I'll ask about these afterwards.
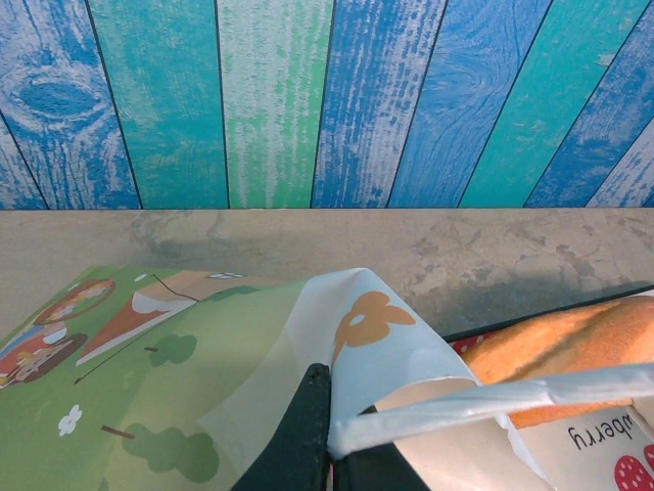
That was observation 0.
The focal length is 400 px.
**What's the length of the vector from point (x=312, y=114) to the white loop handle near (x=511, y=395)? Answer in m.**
around 0.360 m

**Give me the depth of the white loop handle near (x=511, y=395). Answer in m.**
around 0.070 m

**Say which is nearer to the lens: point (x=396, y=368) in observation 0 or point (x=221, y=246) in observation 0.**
point (x=396, y=368) in observation 0

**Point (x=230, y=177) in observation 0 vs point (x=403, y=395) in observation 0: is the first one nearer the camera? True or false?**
false

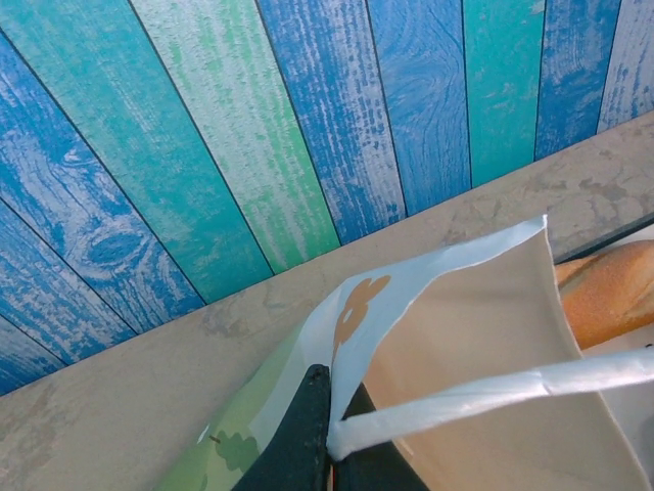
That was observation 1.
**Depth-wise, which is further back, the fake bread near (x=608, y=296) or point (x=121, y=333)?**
point (x=121, y=333)

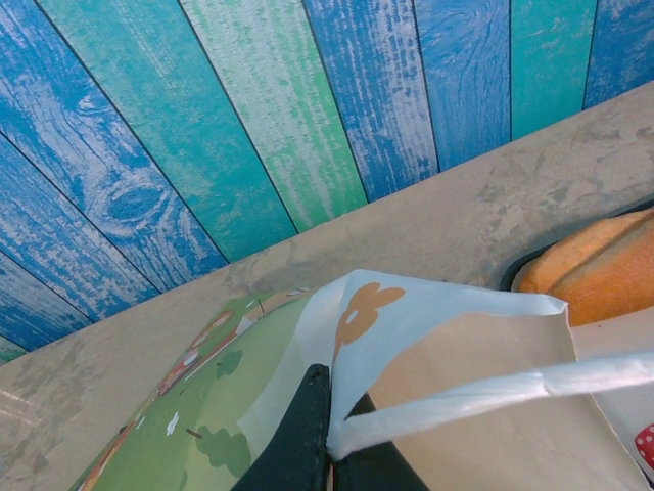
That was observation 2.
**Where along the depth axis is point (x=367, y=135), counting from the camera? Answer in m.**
around 0.436 m

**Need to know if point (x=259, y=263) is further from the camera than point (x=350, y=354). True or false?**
true

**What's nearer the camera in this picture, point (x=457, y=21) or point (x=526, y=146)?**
point (x=457, y=21)

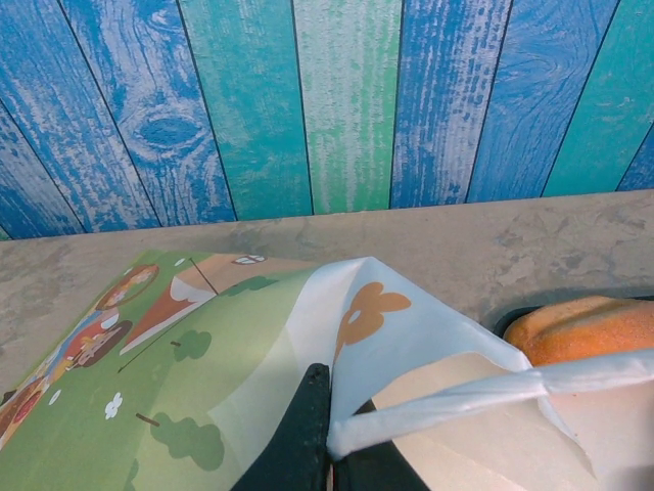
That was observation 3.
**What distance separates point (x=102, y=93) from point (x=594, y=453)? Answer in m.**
around 0.510 m

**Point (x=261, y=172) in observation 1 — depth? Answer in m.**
around 0.431 m

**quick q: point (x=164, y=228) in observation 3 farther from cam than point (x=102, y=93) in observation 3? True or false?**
true

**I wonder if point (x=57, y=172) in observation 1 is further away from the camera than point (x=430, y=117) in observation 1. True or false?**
false

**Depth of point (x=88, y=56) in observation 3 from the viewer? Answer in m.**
around 0.354 m

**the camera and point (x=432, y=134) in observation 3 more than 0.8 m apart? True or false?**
false

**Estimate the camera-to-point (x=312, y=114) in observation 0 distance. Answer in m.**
around 0.391 m

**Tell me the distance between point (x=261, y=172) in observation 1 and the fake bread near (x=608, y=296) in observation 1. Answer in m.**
around 0.336 m

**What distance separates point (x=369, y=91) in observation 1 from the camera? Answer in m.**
around 0.412 m

